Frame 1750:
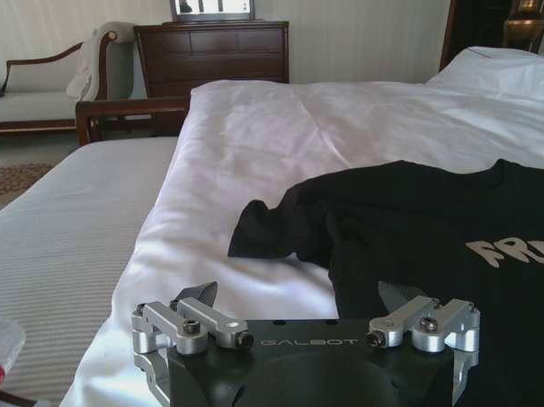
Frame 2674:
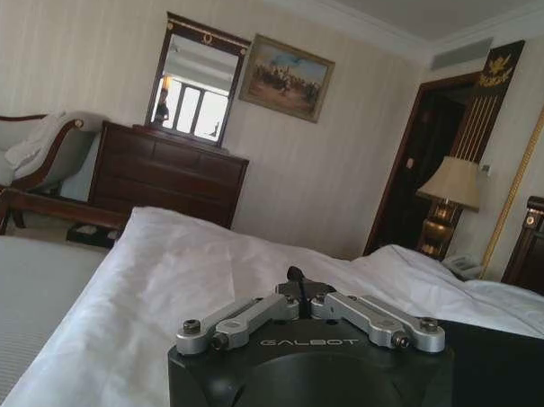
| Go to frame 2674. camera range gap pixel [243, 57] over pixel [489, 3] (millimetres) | 613 |
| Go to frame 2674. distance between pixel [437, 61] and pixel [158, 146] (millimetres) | 2744 |
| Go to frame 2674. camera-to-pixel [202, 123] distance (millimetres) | 3272 |
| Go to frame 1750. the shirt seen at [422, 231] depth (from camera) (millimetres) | 393 |
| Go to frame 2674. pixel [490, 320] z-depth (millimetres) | 1033 |
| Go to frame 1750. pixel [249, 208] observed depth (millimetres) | 404 |
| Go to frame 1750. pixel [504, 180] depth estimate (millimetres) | 524 |
